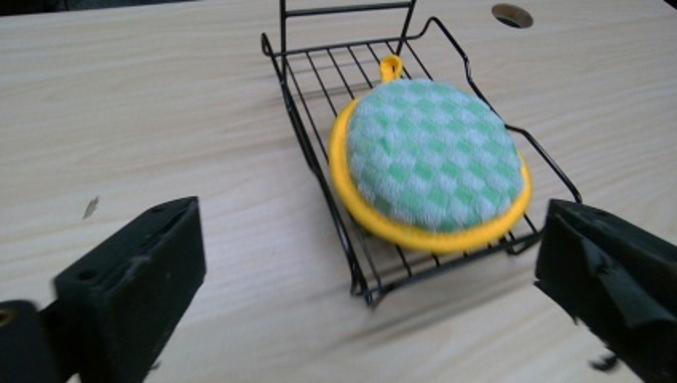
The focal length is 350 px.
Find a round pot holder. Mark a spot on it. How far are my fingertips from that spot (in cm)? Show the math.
Where the fingertips would meet: at (368, 214), depth ≈ 11.4 cm
Round pot holder: at (431, 177), depth ≈ 18.2 cm
Forward = object depth − fingertip depth = 18.2 − 11.4 = 6.8 cm
Right of the fingertips ≈ 3.9 cm
Down from the fingertips ≈ -1.5 cm
Distance = √(forward² + right² + down²) = √(6.8² + 3.9² + (-1.5)²) = 8.0 cm
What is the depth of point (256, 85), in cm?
29.6
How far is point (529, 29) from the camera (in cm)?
39.2
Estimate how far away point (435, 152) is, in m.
0.190
